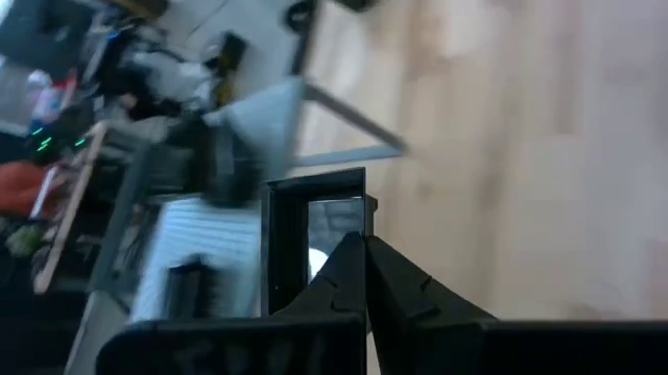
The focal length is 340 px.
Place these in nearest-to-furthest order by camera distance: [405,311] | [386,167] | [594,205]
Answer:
1. [405,311]
2. [594,205]
3. [386,167]

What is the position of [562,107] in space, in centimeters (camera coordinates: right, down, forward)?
(18.2, -6.7, 27.1)

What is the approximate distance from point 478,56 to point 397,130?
108 mm

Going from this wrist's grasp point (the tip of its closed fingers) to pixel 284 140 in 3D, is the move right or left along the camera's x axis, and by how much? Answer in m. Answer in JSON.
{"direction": "left", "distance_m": 0.050}

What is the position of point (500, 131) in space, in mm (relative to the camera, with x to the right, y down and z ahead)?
(145, -53, 299)

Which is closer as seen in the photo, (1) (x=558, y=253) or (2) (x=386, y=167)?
(1) (x=558, y=253)

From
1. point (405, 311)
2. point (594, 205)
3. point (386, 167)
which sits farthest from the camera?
point (386, 167)

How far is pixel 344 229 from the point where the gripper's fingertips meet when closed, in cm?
2.2

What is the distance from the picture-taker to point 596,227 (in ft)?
0.768

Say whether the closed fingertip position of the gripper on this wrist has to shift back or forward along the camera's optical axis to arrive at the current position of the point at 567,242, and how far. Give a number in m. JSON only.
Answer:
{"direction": "forward", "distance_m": 0.133}

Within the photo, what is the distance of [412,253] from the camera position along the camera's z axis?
32.0cm

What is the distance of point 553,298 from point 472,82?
0.207 metres

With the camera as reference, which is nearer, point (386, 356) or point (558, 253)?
point (386, 356)

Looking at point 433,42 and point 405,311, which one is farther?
point 433,42

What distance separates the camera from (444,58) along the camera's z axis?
1.195 ft

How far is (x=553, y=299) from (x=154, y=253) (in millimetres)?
337

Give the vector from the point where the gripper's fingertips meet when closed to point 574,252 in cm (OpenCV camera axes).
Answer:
(15.9, 2.5, 12.9)

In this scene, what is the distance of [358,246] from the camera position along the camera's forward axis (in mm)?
94

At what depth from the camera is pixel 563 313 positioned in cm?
23.3

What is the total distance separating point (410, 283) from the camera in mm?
72

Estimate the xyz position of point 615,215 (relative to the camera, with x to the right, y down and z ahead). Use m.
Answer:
(0.191, 0.017, 0.229)

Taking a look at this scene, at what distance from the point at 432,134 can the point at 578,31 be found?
0.475ft

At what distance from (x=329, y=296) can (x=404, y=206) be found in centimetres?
28.3

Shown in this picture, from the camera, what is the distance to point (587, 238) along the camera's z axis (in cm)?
23.6

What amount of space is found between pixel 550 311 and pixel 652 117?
0.153 metres

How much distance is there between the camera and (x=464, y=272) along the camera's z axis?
284 millimetres

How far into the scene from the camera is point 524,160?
27.8 centimetres
